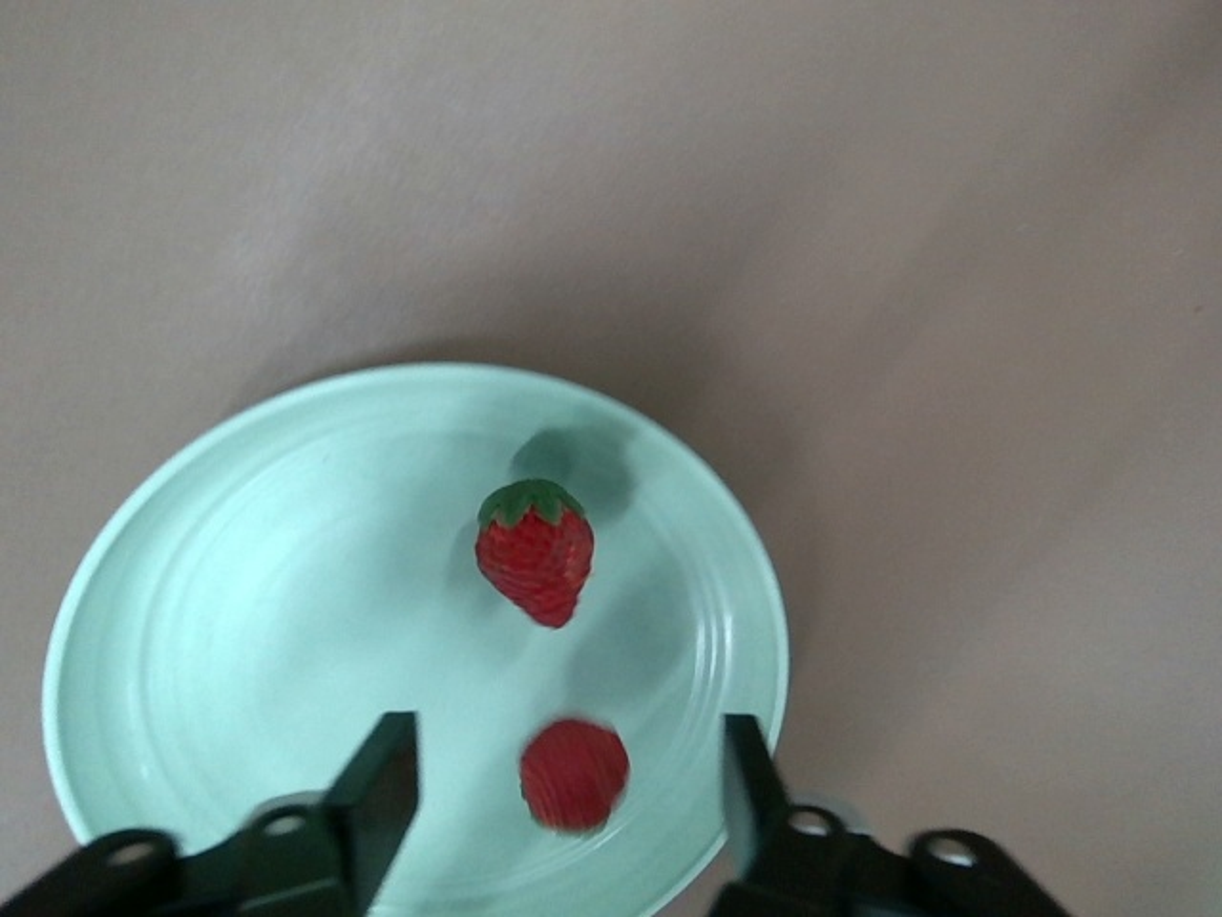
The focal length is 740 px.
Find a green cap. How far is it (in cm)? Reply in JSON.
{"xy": [533, 501], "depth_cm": 18.8}
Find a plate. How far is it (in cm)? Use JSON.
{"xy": [210, 612], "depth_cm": 20.1}
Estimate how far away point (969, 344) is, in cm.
23.4
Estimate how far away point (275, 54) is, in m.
0.18
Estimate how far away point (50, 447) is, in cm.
19.0
